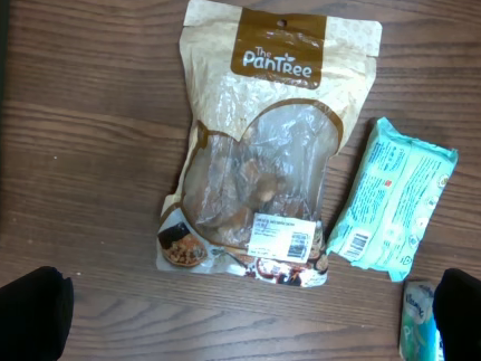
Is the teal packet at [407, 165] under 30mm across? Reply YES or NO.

NO.

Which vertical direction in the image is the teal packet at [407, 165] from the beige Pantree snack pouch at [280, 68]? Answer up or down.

Down.

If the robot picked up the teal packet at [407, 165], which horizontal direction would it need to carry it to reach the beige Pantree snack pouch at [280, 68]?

Left.

